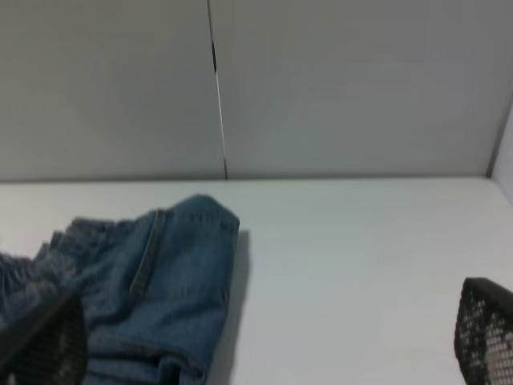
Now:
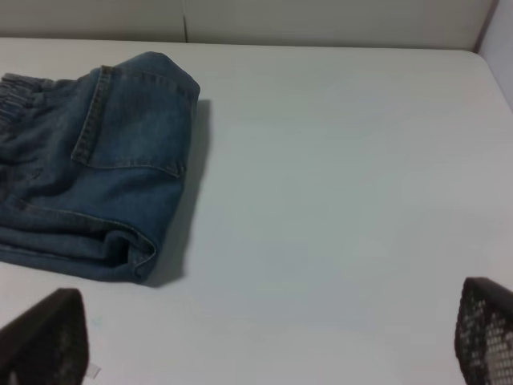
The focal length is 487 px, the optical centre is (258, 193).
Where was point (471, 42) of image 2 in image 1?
[484, 169]
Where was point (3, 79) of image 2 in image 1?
[73, 223]
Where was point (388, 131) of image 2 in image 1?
[412, 253]
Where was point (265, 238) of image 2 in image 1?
[304, 360]
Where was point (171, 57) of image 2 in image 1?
[215, 197]
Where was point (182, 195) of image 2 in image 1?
[226, 320]
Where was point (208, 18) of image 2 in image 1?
[245, 160]
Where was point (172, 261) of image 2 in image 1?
[219, 384]
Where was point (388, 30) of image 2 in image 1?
[404, 162]
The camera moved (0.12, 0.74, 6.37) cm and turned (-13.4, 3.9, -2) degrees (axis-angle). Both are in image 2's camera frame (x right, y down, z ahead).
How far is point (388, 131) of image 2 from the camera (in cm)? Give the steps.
Match in image 1: (412, 253)
Lens distortion: small
Without the rotation = (412, 253) rotated by (13.4, -3.9, 2) degrees = (376, 143)
Parallax in x = 376 - 388 = -12 px
Pixels from centre = 376 - 258 = 118 px
Depth = (focal length × move right - pixels from centre × move ahead) / parallax = (487 × 0.12 - 118 × 6.37) / (-12) = (58.44 - 751.66) / (-12) = -693.22 / (-12) = 57.8 cm
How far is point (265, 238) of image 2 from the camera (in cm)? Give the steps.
Match in image 1: (304, 360)
Lens distortion: small
Without the rotation = (304, 360) rotated by (13.4, -3.9, 2) degrees = (266, 241)
Parallax in y = 241 - 238 = 3 px, too small to triangulate
Depth ≈ 45.7 cm
